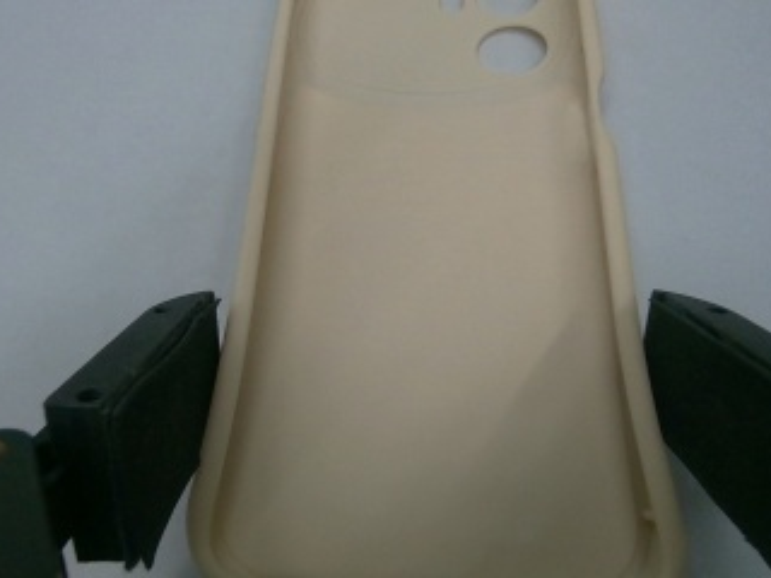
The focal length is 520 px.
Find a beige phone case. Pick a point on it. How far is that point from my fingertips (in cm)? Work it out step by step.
Where the fingertips would meet: at (418, 323), depth ≈ 11.4 cm
Beige phone case: at (434, 449), depth ≈ 8.9 cm
Ahead = object depth - fingertip depth = 8.9 - 11.4 = -2.5 cm
Right of the fingertips ≈ 0.1 cm
Down from the fingertips ≈ 2.0 cm
Straight-line distance = √(ahead² + right² + down²) = √((-2.5)² + 0.1² + 2.0²) = 3.2 cm
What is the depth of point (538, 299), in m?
0.098
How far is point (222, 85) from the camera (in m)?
0.142
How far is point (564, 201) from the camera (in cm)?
10.5
